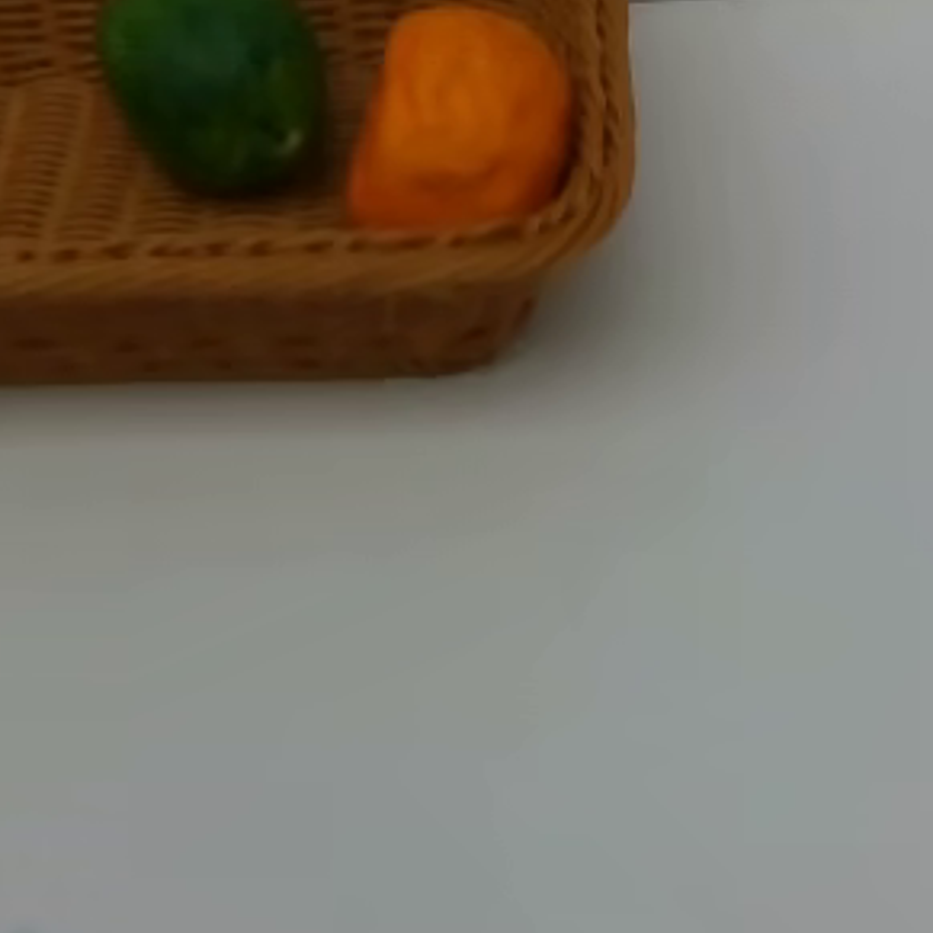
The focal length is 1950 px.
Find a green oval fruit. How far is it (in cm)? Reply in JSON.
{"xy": [216, 75], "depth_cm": 60.0}
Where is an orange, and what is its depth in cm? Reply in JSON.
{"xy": [466, 133], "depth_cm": 55.7}
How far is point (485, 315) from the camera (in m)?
0.553
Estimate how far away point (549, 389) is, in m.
0.570
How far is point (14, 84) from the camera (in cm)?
69.0
